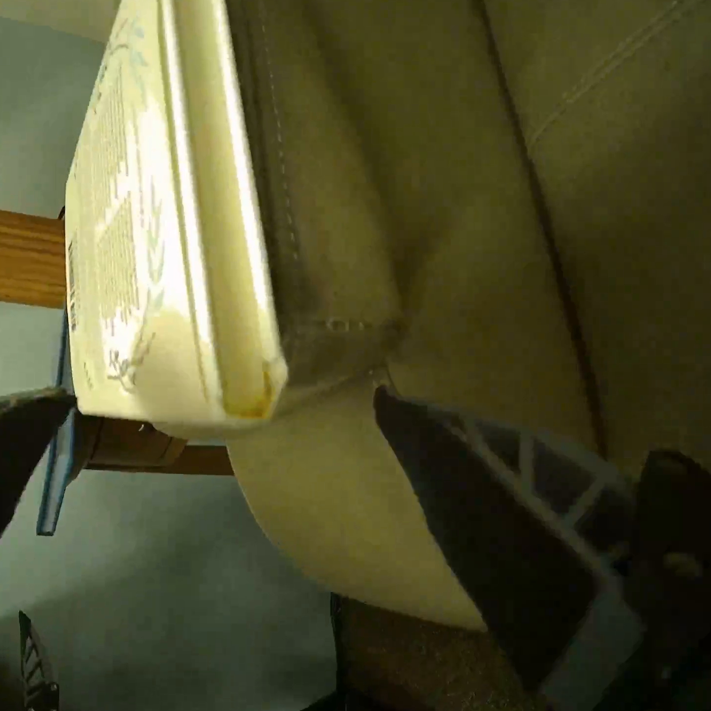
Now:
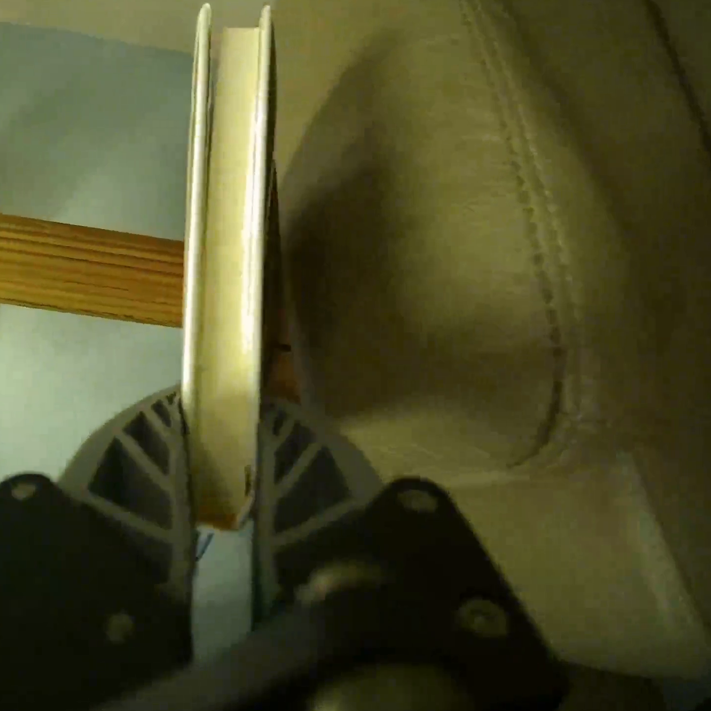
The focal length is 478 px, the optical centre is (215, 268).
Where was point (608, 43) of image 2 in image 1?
[408, 10]
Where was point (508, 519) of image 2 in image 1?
[288, 457]
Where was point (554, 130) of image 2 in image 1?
[295, 69]
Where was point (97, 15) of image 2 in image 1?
out of view
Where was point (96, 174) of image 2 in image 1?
out of view
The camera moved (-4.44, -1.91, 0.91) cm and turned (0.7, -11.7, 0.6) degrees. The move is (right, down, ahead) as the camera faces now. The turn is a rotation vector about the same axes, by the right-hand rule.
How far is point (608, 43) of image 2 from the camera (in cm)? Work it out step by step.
Match in image 1: (408, 10)
Lens distortion: too large to triangulate
Depth ≈ 18.1 cm
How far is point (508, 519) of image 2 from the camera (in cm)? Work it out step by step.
Match in image 1: (288, 457)
Lens distortion: too large to triangulate
Depth ≈ 16.2 cm
